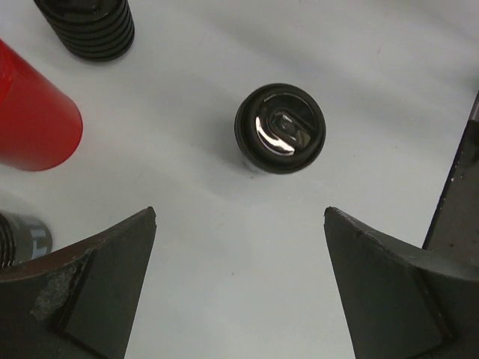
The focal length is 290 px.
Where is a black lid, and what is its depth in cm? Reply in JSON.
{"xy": [280, 126], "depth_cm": 27.4}
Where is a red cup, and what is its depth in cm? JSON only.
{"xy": [40, 120], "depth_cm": 27.3}
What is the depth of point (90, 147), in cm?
35.6
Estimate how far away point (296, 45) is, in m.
0.407
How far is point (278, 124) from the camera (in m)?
0.274
